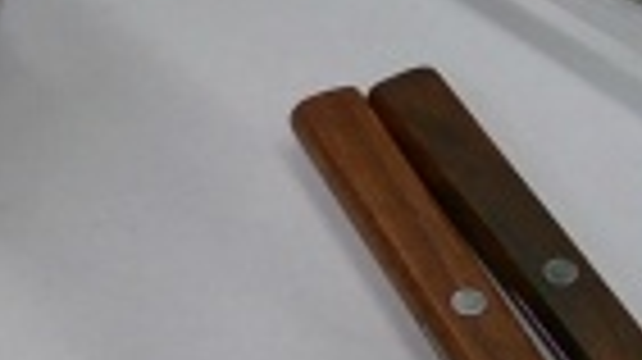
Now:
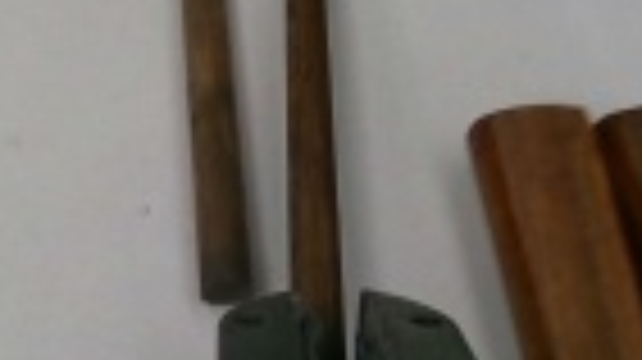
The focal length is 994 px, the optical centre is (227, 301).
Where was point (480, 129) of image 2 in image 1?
[295, 116]
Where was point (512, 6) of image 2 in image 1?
[302, 54]
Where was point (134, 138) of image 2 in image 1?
[78, 183]
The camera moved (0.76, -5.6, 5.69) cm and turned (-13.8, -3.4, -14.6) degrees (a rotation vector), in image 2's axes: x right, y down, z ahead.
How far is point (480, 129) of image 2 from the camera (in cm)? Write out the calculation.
Same point in image 1: (295, 116)
Lens distortion: small
Without the rotation = (295, 116) rotated by (13.8, 3.4, 14.6) degrees = (442, -115)
Parallax in y = -115 - 129 = -244 px
Pixels from centre = -115 - 301 = -416 px
Depth = (focal length * move down - pixels from centre * move ahead) / parallax = (994 * (-5.6) - (-416) * 5.69) / (-244) = (-5566.4 - (-2367.04)) / (-244) = -3199.36 / (-244) = 13.1 cm
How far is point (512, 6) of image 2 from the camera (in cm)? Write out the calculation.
Same point in image 1: (302, 54)
Lens distortion: small
Without the rotation = (302, 54) rotated by (13.8, 3.4, 14.6) degrees = (470, -184)
Parallax in y = -184 - 6 = -190 px
Pixels from centre = -184 - 301 = -485 px
Depth = (focal length * move down - pixels from centre * move ahead) / parallax = (994 * (-5.6) - (-485) * 5.69) / (-190) = (-5566.4 - (-2759.65)) / (-190) = -2806.75 / (-190) = 14.8 cm
